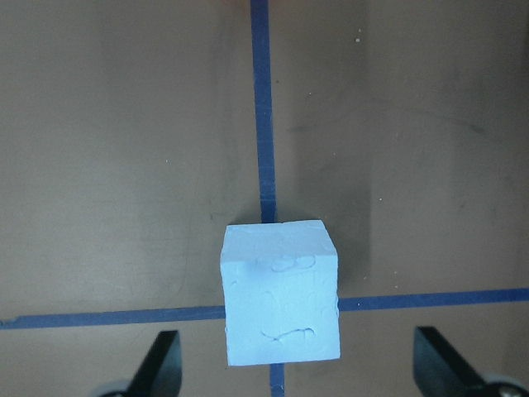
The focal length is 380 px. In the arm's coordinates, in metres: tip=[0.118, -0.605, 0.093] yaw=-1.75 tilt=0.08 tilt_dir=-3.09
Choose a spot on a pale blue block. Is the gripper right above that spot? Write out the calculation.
Pale blue block: pixel (278, 266)
Where the gripper would land: (288, 300)
Offset right in the image ≈ -0.005 m
Offset up in the image ≈ 0.018 m
Image right, in the arm's axes = (cos(yaw), sin(yaw)) = (cos(-1.75), sin(-1.75)) = (-0.178, -0.984)
Image up, in the arm's axes = (-sin(yaw), cos(yaw)) = (0.984, -0.178)
Move = offset right · image right + offset up · image up = -0.005 · (-0.178, -0.984) + 0.018 · (0.984, -0.178) = (0.019, 0.002) m
New position = tip + move = (0.118, -0.605) + (0.019, 0.002) = (0.137, -0.603) m
Distance to move = √(0.019² + 0.002²) = 0.019 m
Lined up (within 0.02 m)? 0.019 < 0.02, so yes
